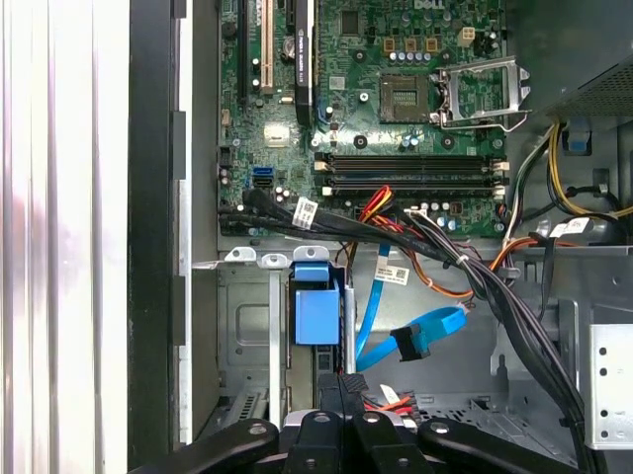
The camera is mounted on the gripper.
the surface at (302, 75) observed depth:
0.264 meters
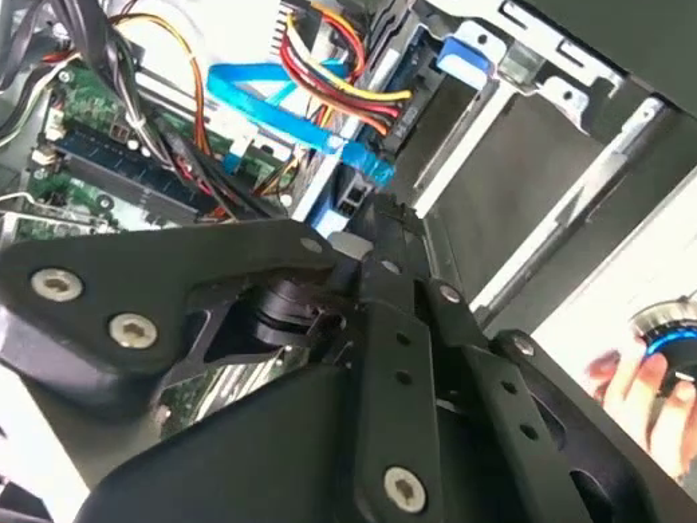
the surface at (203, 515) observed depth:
0.057 meters
